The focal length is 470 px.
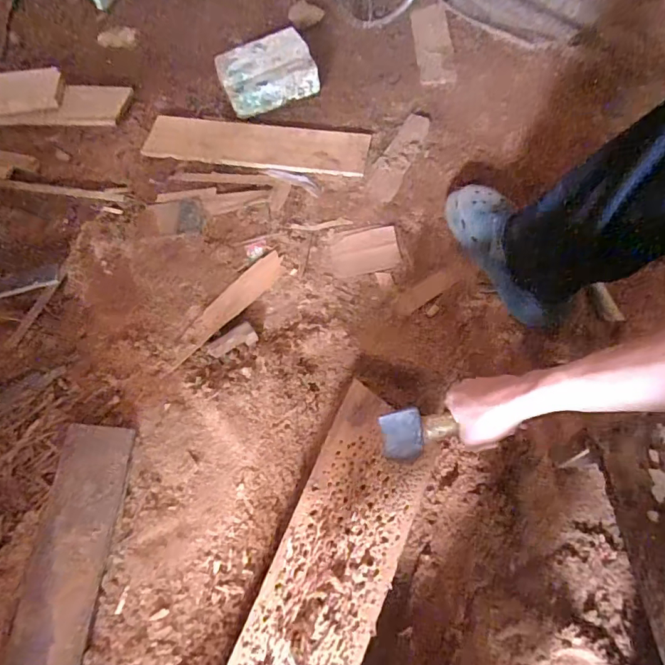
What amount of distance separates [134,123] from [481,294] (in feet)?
2.393

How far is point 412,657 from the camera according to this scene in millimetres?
521

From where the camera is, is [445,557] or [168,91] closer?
[445,557]

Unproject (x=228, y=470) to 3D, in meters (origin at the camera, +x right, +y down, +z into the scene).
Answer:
(-0.134, 0.178, 0.603)

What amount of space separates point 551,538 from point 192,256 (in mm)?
646

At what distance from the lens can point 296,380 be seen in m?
0.650

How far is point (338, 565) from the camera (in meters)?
0.510

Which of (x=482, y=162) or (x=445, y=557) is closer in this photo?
(x=445, y=557)

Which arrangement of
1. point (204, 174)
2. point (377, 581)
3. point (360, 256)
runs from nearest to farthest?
point (377, 581) < point (360, 256) < point (204, 174)

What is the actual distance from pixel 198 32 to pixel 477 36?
0.644 meters

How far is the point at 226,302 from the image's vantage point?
2.373 ft

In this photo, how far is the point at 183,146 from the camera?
33.82 inches

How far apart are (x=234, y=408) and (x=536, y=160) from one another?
67.0cm

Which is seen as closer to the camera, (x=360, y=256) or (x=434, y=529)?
(x=434, y=529)

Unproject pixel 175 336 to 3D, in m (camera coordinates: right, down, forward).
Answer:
(-0.238, 0.006, 0.704)

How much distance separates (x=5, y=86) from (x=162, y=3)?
455 millimetres

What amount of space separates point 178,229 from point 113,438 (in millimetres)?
360

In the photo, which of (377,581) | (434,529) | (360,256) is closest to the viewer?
(377,581)

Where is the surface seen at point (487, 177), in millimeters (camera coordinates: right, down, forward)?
(266, -266, 807)

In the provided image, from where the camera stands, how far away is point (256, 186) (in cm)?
82.0

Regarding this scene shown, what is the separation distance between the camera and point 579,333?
2.320 feet

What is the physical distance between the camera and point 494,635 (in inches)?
20.72

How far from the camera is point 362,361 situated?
2.180 ft
